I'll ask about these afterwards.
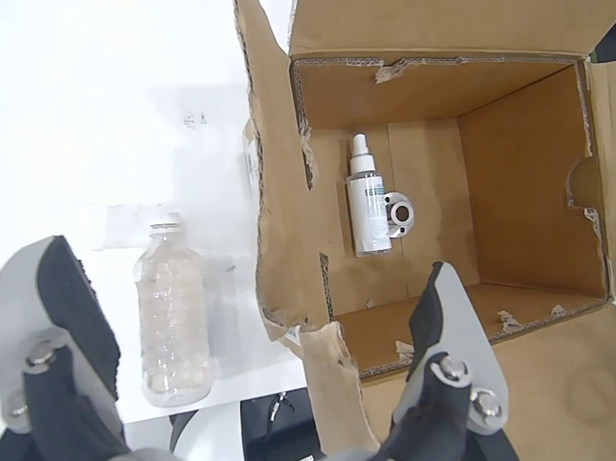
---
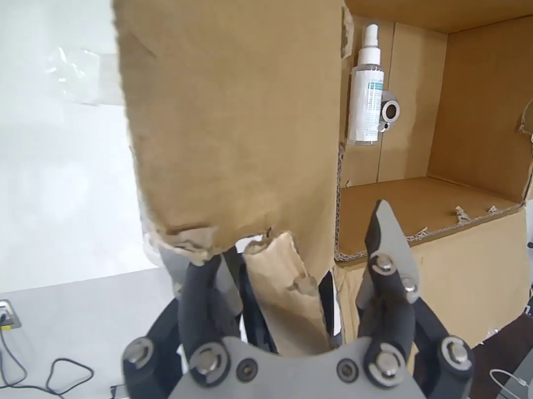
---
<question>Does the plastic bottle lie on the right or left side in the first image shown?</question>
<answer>left</answer>
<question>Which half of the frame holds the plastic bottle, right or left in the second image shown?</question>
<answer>right</answer>
